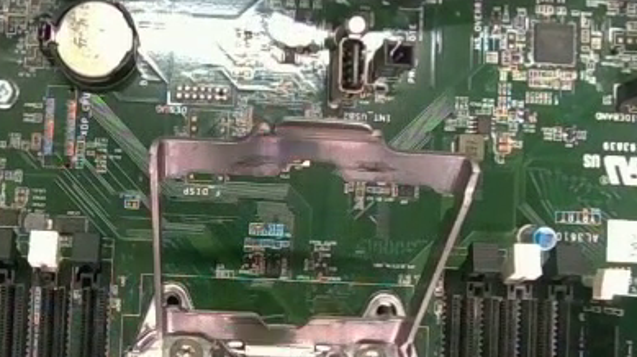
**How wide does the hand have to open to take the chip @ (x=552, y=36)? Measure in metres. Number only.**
0.012

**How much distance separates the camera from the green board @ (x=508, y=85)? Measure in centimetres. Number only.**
17.7

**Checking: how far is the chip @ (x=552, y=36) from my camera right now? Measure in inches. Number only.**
7.0

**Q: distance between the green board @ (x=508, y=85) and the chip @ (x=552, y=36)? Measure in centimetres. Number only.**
1.9

